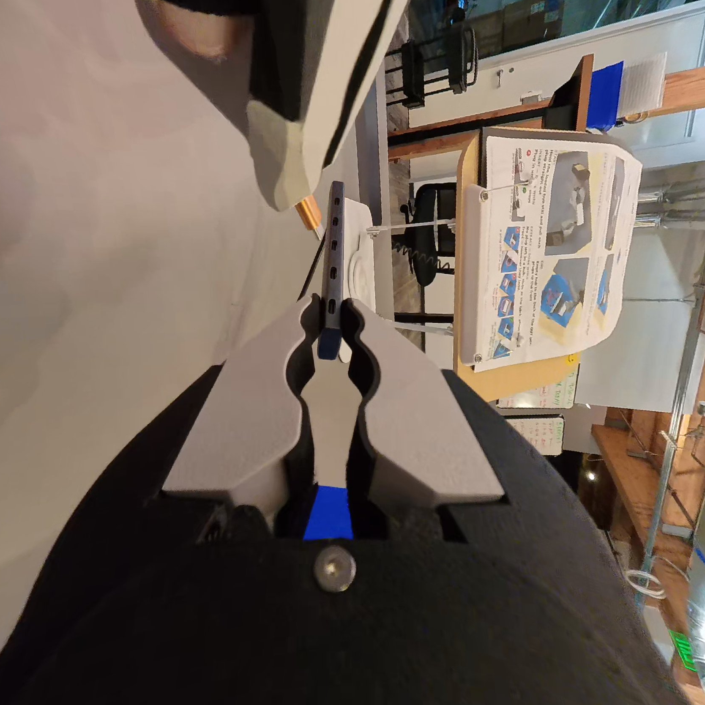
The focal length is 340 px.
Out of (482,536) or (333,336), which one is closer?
(482,536)

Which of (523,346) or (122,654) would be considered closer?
(122,654)

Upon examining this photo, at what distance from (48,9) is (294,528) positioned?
37.6cm

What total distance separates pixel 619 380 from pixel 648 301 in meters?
0.969

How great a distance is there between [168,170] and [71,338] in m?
0.117

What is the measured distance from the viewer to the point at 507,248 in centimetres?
42.7

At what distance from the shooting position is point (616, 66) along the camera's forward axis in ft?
4.166

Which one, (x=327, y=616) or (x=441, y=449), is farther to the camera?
(x=441, y=449)

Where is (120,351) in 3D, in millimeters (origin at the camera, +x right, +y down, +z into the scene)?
(-128, -1, 181)

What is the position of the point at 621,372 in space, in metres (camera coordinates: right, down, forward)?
(3.213, 0.226, 4.303)

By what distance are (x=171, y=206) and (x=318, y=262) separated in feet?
0.681

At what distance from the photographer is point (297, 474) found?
0.240 feet

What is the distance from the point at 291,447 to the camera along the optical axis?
2.84 inches

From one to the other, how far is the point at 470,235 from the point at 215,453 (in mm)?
395

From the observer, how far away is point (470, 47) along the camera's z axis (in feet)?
6.256

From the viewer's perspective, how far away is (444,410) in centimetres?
8.3

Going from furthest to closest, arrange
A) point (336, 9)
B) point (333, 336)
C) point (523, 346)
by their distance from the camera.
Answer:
point (523, 346)
point (333, 336)
point (336, 9)

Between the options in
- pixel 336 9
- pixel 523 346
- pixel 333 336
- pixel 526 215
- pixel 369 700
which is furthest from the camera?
pixel 523 346

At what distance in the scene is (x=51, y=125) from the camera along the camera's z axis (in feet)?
0.465

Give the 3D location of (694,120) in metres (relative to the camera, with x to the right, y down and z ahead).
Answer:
(2.846, -1.945, 2.922)

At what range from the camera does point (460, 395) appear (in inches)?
3.46

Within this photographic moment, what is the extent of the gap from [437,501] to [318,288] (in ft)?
1.170

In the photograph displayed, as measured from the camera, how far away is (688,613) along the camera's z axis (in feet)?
11.284
